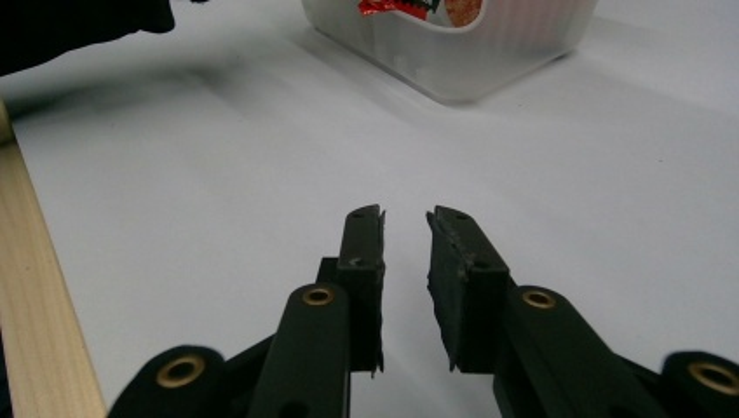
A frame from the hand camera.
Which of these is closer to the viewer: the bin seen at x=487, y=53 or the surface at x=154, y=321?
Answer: surface at x=154, y=321
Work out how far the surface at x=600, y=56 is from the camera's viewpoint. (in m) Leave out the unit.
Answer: 0.271
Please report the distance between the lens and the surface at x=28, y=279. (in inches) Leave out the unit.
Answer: 7.5
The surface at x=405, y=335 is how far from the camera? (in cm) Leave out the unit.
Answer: 14.5
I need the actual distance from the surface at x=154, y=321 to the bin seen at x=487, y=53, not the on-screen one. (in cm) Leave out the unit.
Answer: 22.3
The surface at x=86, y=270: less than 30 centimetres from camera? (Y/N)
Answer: Y
